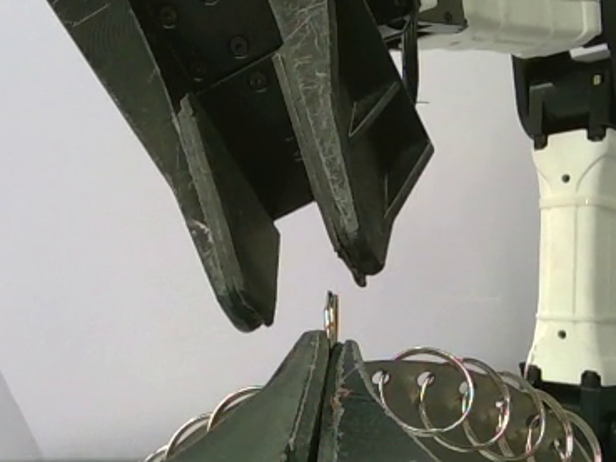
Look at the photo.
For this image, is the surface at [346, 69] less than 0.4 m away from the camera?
Yes.
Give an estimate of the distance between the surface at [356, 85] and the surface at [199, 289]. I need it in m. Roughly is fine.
Roughly 0.71 m.
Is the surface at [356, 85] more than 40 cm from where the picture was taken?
No.
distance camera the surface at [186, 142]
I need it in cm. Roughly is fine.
Roughly 19 cm.
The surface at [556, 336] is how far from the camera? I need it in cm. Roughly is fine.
Roughly 48 cm.
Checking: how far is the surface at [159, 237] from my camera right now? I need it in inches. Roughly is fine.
Roughly 35 in.
